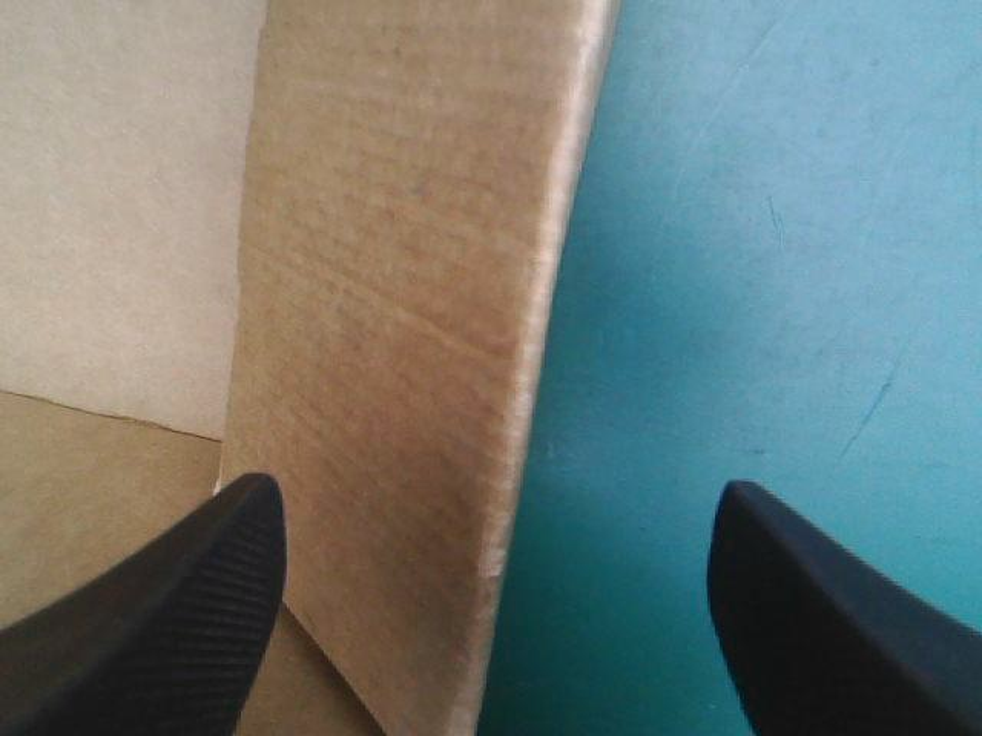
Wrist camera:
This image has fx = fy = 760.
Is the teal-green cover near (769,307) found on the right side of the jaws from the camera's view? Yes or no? yes
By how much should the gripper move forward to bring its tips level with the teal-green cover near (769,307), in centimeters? approx. 9 centimeters
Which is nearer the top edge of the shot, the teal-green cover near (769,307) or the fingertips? the teal-green cover near (769,307)
